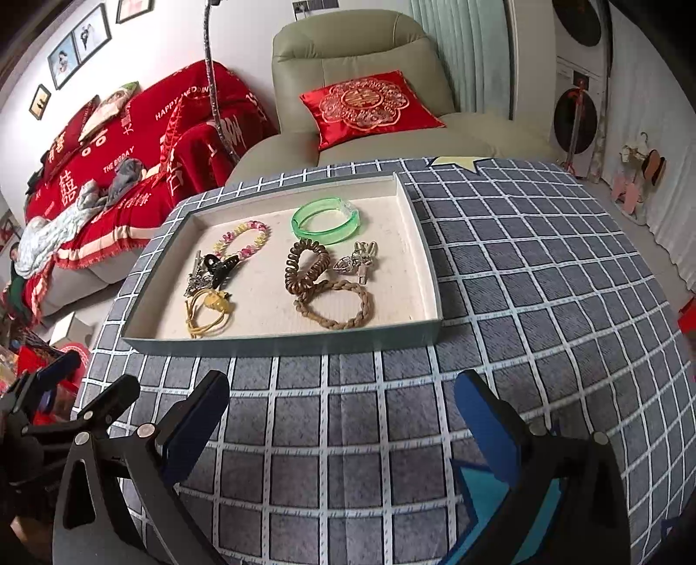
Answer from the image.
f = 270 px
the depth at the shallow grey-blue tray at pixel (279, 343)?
That's 181 mm.
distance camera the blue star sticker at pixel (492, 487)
113 mm, roughly.
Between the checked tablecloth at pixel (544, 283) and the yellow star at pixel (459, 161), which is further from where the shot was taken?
The yellow star is the farther one.
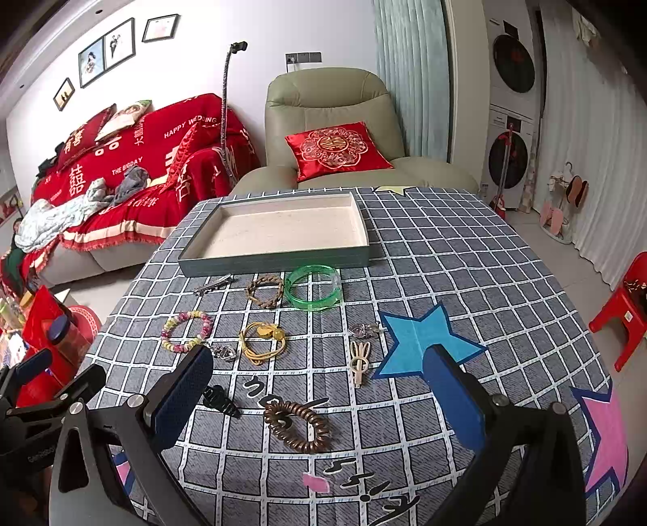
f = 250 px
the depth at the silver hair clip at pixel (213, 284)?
That's 339 mm.
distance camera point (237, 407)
205 mm, roughly.
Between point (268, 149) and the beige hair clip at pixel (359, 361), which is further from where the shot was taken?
Point (268, 149) is the farther one.
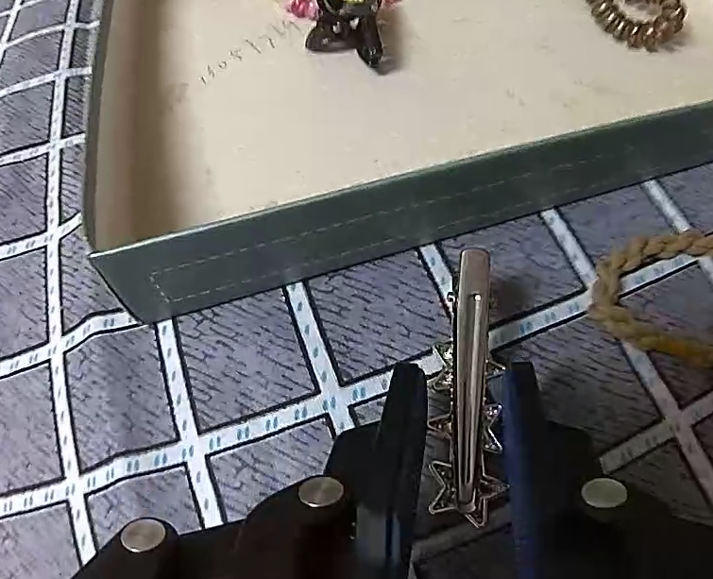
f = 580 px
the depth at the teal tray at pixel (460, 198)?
That's 149 mm.
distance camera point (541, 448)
85 mm, roughly.
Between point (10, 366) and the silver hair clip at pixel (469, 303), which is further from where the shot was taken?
Point (10, 366) is the farther one.
